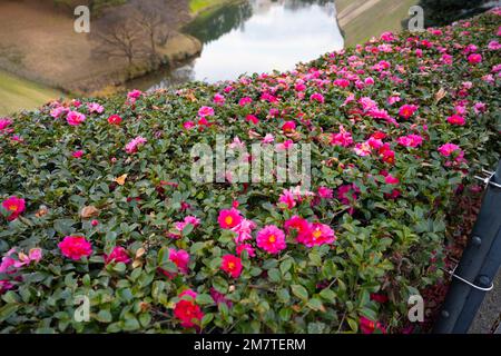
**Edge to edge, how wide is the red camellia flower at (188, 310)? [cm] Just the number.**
5.5

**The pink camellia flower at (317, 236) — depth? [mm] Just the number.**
918

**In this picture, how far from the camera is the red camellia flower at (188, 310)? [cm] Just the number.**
79.0

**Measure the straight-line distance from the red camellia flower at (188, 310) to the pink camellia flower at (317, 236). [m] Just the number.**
0.278

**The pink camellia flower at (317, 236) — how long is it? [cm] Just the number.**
6.8

